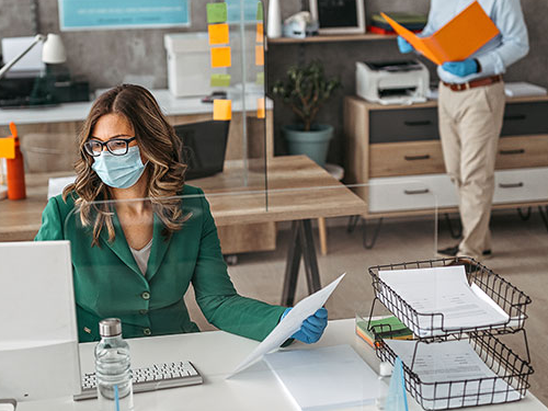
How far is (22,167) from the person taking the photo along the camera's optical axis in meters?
3.27

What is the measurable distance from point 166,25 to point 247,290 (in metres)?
3.08

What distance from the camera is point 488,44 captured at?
4428mm

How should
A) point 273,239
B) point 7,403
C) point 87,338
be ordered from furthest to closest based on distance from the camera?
point 273,239 → point 87,338 → point 7,403

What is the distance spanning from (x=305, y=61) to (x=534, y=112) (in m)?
1.29

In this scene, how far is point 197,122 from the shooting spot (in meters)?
3.23

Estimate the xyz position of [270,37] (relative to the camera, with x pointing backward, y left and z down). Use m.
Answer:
(-4.97, 0.02, -0.90)

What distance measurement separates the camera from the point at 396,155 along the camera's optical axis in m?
4.94

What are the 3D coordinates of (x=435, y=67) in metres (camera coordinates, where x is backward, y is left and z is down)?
(-5.34, -0.94, -0.80)

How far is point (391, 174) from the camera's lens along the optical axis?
495 cm

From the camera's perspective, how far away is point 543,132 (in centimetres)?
502

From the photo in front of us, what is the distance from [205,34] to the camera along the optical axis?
4.84 meters

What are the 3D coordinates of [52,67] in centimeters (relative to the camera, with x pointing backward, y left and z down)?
(-468, 112, -70)

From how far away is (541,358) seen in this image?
3.56m

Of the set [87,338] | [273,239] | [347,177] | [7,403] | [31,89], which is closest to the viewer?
[7,403]

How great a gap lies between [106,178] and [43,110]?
2277 mm

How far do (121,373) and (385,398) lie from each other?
49 cm

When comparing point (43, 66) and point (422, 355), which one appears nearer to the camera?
point (422, 355)

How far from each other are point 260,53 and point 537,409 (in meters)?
1.84

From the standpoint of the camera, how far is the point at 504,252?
486 cm

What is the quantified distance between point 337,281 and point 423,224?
276 millimetres

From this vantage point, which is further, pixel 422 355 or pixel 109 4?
pixel 109 4

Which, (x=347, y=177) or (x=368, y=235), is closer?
(x=368, y=235)
